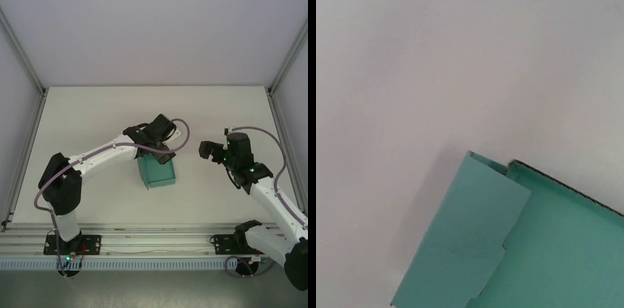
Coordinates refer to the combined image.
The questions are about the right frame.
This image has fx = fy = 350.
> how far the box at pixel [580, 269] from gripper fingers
Approximately 5.2 inches.
